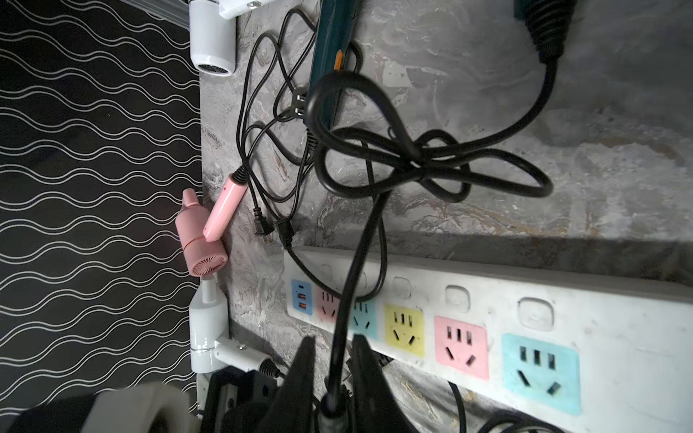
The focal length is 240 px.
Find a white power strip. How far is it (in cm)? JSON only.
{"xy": [595, 337], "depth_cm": 12.4}
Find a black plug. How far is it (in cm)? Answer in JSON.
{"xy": [263, 227], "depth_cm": 34.5}
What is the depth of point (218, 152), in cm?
46.4
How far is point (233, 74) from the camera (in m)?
0.415
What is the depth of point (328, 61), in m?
0.235
